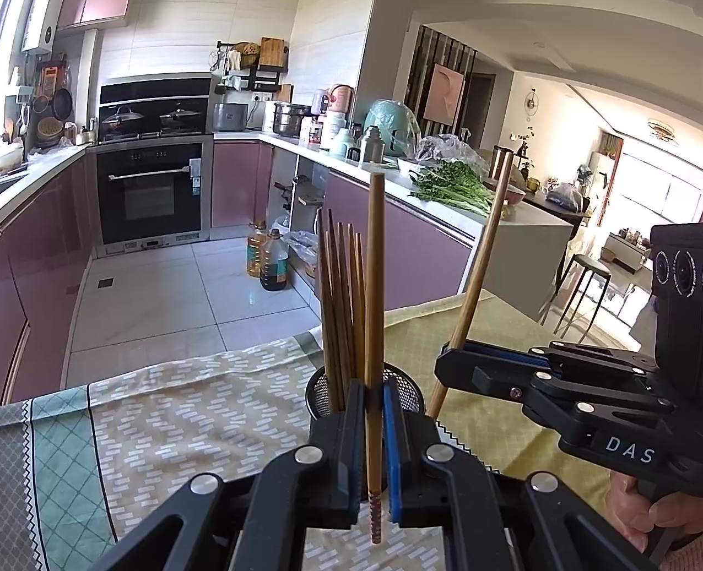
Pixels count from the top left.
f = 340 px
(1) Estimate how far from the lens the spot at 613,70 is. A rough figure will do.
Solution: The spot at 613,70 has a depth from the camera of 92 in.
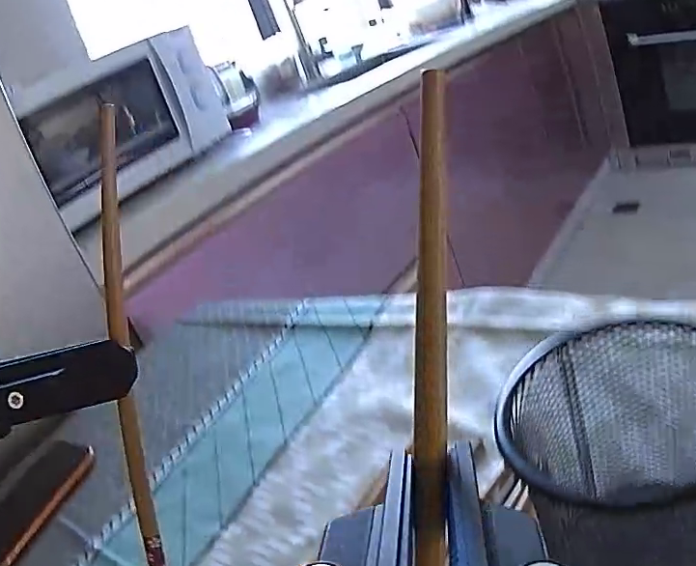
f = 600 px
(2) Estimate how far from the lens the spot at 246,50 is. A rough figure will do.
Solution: The spot at 246,50 has a depth from the camera of 69 in.
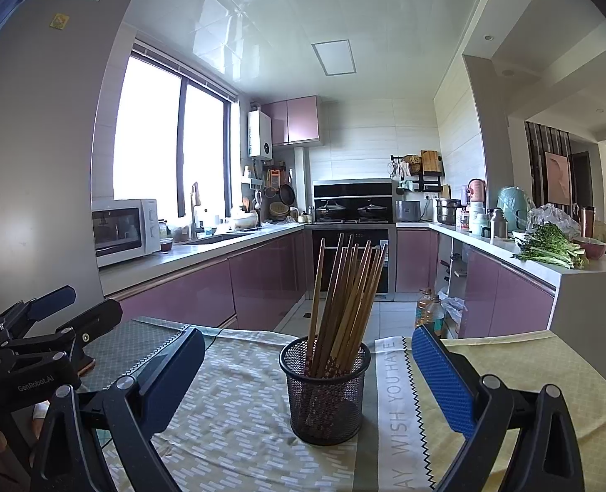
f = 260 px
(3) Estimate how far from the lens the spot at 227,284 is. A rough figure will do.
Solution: The spot at 227,284 has a depth from the camera of 48 in.
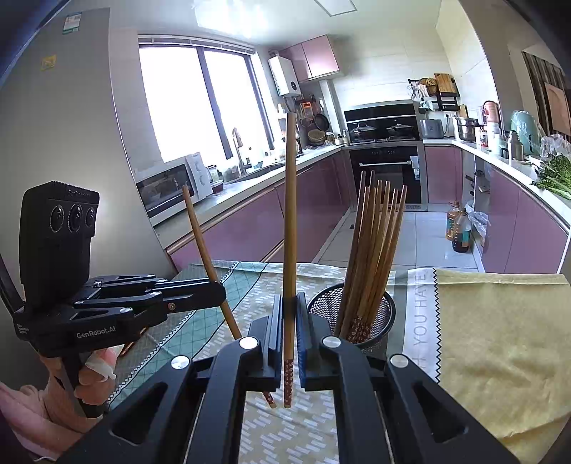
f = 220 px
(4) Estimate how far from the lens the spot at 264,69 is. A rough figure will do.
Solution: The spot at 264,69 has a depth from the camera of 73 in.
